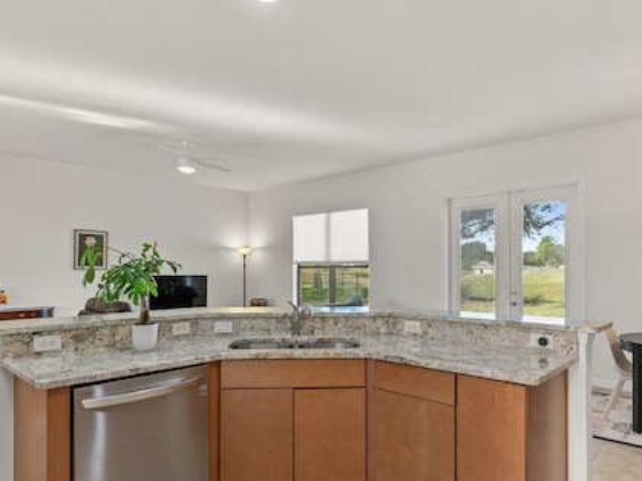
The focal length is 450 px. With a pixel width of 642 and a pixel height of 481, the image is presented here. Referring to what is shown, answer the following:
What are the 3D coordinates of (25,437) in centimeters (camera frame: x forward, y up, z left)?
(190, -84, 125)

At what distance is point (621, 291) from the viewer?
4.28 metres

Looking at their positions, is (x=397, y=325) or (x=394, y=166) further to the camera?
(x=394, y=166)

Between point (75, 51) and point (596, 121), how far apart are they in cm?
451

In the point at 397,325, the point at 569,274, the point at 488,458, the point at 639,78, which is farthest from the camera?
the point at 569,274

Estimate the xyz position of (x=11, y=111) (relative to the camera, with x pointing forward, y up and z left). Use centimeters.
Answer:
(433, 118, 283)

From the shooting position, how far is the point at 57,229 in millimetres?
6381

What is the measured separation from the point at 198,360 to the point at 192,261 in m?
6.00

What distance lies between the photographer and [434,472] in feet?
6.42

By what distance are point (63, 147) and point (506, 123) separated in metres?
5.09

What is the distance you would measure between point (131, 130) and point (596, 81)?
4.38 meters

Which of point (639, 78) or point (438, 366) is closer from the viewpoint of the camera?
point (438, 366)

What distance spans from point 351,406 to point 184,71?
8.69 ft

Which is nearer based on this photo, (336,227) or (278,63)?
(278,63)

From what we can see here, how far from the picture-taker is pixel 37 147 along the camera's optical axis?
18.6 feet

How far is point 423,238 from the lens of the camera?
19.3ft

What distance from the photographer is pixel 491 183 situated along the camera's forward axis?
17.3 ft

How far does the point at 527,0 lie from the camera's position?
2.43m

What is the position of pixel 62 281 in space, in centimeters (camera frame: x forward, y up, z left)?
(638, -58, 359)

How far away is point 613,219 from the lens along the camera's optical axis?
436 centimetres

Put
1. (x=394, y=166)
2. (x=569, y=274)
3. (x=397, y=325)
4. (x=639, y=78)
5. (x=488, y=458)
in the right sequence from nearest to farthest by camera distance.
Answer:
(x=488, y=458), (x=397, y=325), (x=639, y=78), (x=569, y=274), (x=394, y=166)

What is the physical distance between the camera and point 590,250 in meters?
4.48

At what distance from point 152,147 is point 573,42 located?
178 inches
